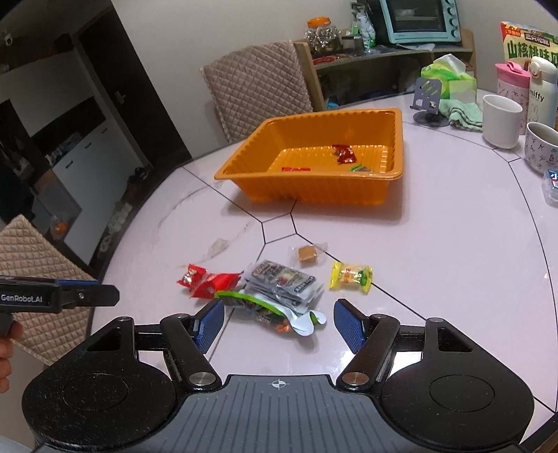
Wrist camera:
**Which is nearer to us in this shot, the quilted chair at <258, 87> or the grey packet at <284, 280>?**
grey packet

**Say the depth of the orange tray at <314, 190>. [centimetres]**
35.6

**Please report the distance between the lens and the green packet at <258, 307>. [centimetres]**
25.6

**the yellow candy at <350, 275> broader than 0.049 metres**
No

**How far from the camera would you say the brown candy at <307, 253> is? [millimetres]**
305

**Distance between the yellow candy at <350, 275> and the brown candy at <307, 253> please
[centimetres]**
6.1

